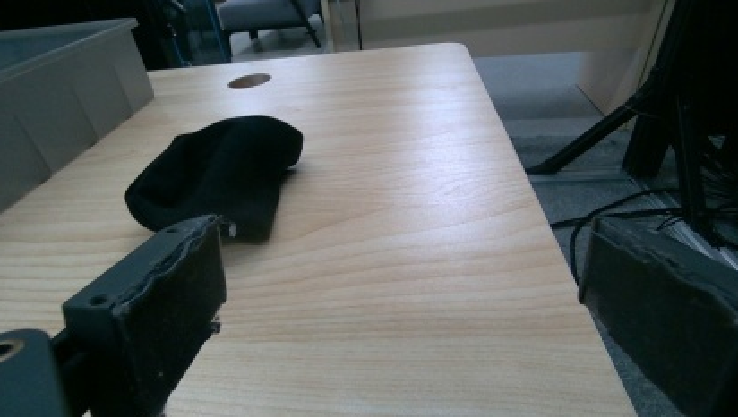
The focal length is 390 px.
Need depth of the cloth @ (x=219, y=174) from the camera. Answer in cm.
Around 20.6 centimetres.
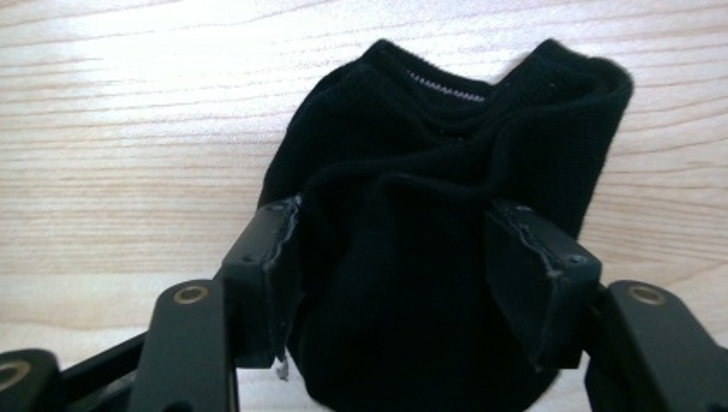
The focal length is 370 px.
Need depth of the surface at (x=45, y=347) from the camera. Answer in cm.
Around 12.5 centimetres.
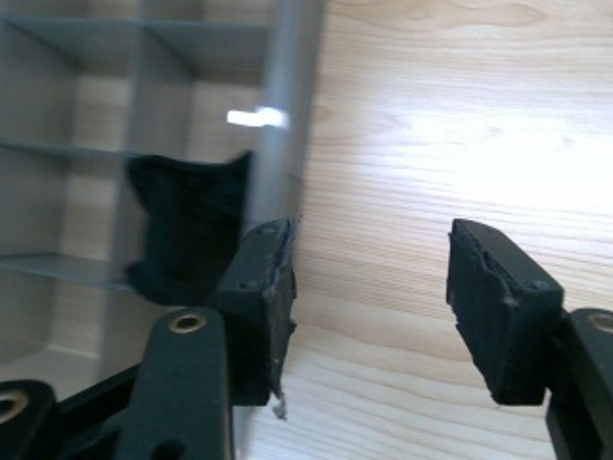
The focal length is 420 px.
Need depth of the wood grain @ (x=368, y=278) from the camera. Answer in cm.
Around 21.1 centimetres.
